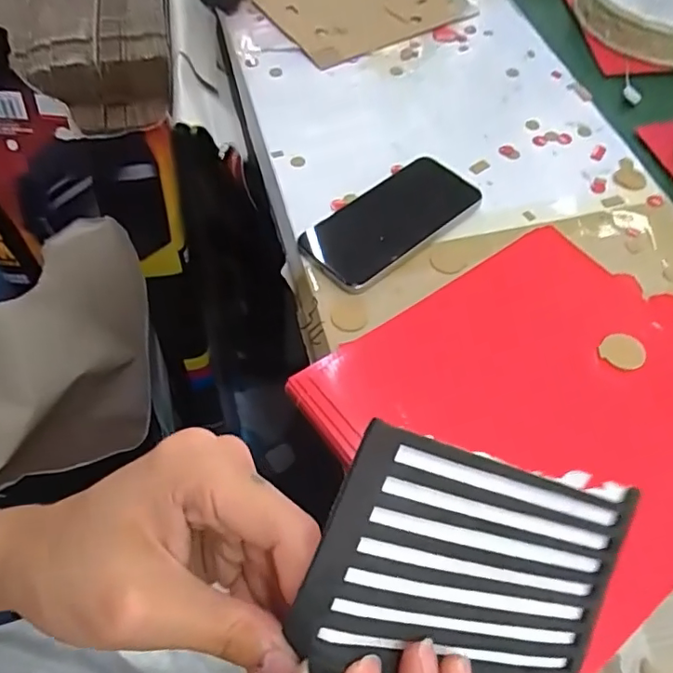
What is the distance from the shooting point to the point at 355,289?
17.22 inches

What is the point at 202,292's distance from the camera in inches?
47.38

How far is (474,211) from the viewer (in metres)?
0.49

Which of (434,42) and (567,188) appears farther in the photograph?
(434,42)

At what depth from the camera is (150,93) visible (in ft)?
2.03

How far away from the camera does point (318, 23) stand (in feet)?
2.16

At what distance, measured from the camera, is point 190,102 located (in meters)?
0.62

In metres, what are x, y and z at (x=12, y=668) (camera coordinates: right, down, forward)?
(-0.237, 0.245, 0.383)

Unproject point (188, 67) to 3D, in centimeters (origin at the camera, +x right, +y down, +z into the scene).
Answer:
(-15.8, -28.5, 65.3)

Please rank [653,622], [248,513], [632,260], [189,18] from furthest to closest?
[189,18] → [632,260] → [653,622] → [248,513]

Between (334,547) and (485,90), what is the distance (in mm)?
637

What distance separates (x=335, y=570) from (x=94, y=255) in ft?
1.92

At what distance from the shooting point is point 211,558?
0.19 m

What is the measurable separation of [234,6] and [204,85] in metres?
0.11

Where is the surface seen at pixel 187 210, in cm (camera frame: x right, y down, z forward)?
(-27.5, -22.5, 108.5)

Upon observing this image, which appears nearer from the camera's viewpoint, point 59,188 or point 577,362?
point 577,362

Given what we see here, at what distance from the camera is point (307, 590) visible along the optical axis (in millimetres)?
148

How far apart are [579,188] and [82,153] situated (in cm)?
46.2

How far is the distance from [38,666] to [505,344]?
416mm

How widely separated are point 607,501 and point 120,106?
618mm

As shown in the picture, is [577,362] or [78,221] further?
[78,221]

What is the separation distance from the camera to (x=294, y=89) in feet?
2.09

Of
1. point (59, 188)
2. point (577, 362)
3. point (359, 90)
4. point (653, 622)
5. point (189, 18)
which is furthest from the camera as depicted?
point (189, 18)
